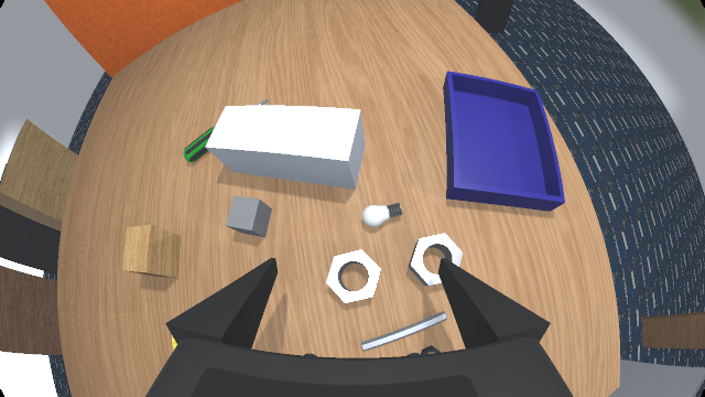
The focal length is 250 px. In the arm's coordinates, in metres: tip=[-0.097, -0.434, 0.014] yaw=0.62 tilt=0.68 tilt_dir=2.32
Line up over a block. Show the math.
Block: pixel (249, 216)
Spot straight below the gripper: (364, 272)
Error right in the image ≈ -0.098 m
Error up in the image ≈ 0.044 m
Image right, in the arm's axes = (cos(yaw), sin(yaw)) = (cos(0.62), sin(0.62)) = (0.814, 0.581)
Image up, in the arm's axes = (-sin(yaw), cos(yaw)) = (-0.581, 0.814)
Move = error right · image right + error up · image up = -0.098 · (0.814, 0.581) + 0.044 · (-0.581, 0.814) = (-0.105, -0.021) m
Goal = tip + move = (-0.097, -0.434) + (-0.105, -0.021) = (-0.202, -0.455) m
Distance to move = √((-0.105)² + (-0.021)²) = 0.107 m
Lined up before the move (within 0.02 m)? 0.107 ≥ 0.02, so no
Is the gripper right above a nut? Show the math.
Nut: pixel (335, 276)
Spot straight below the gripper: (364, 272)
Error right in the image ≈ -0.021 m
Error up in the image ≈ -0.003 m
Image right, in the arm's axes = (cos(yaw), sin(yaw)) = (cos(0.62), sin(0.62)) = (0.814, 0.581)
Image up, in the arm's axes = (-sin(yaw), cos(yaw)) = (-0.581, 0.814)
Move = error right · image right + error up · image up = -0.021 · (0.814, 0.581) + (-0.003) · (-0.581, 0.814) = (-0.015, -0.015) m
Goal = tip + move = (-0.097, -0.434) + (-0.015, -0.015) = (-0.112, -0.449) m
Distance to move = √((-0.015)² + (-0.015)²) = 0.021 m
Lined up (within 0.02 m)? 0.021 ≥ 0.02, so no
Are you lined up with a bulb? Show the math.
Bulb: pixel (380, 214)
Spot straight below the gripper: (364, 272)
Error right in the image ≈ 0.015 m
Error up in the image ≈ 0.047 m
Image right, in the arm's axes = (cos(yaw), sin(yaw)) = (cos(0.62), sin(0.62)) = (0.814, 0.581)
Image up, in the arm's axes = (-sin(yaw), cos(yaw)) = (-0.581, 0.814)
Move = error right · image right + error up · image up = 0.015 · (0.814, 0.581) + 0.047 · (-0.581, 0.814) = (-0.015, 0.047) m
Goal = tip + move = (-0.097, -0.434) + (-0.015, 0.047) = (-0.112, -0.387) m
Distance to move = √((-0.015)² + 0.047²) = 0.049 m
Lined up (within 0.02 m)? 0.049 ≥ 0.02, so no
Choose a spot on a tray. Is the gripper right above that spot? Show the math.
Tray: pixel (499, 145)
Spot straight below the gripper: (364, 272)
Error right in the image ≈ 0.149 m
Error up in the image ≈ 0.124 m
Image right, in the arm's axes = (cos(yaw), sin(yaw)) = (cos(0.62), sin(0.62)) = (0.814, 0.581)
Image up, in the arm's axes = (-sin(yaw), cos(yaw)) = (-0.581, 0.814)
Move = error right · image right + error up · image up = 0.149 · (0.814, 0.581) + 0.124 · (-0.581, 0.814) = (0.049, 0.188) m
Goal = tip + move = (-0.097, -0.434) + (0.049, 0.188) = (-0.048, -0.246) m
Distance to move = √(0.049² + 0.188²) = 0.194 m
Lined up (within 0.02 m)? 0.194 ≥ 0.02, so no
